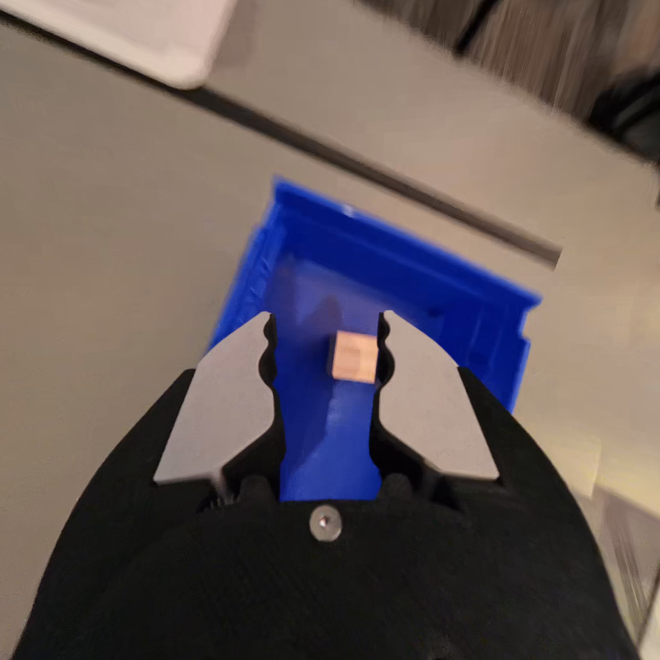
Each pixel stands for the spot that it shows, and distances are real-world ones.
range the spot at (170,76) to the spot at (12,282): 9.2 inches
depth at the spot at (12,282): 9.4 inches
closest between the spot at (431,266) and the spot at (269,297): the spot at (431,266)
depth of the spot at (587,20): 49.7 inches
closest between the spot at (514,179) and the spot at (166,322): the spot at (166,322)
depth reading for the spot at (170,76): 10.3 inches
